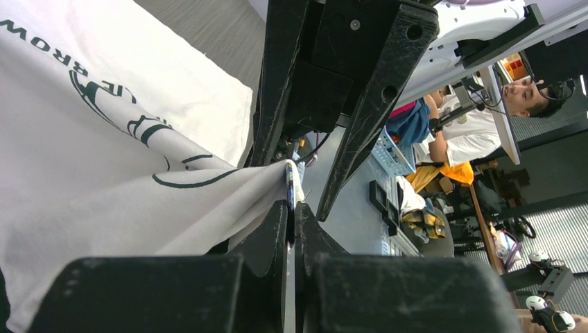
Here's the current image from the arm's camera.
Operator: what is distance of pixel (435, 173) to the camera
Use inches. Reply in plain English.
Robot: The camera sees pixel (435, 173) at a depth of 73.1 inches.
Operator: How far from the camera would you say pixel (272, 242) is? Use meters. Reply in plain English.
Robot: The z-distance from the camera to pixel (272, 242) is 0.089 meters.
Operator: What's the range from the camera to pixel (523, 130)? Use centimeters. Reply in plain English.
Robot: In camera coordinates, pixel (523, 130) has a depth of 417.2 centimeters.
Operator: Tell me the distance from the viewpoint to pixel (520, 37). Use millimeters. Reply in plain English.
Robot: From the viewpoint of this photo, pixel (520, 37) is 405 millimeters away.
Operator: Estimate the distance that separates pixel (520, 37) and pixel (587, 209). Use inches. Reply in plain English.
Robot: Between pixel (520, 37) and pixel (587, 209), the distance is 162.8 inches.
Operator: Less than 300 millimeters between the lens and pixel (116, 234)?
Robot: Yes
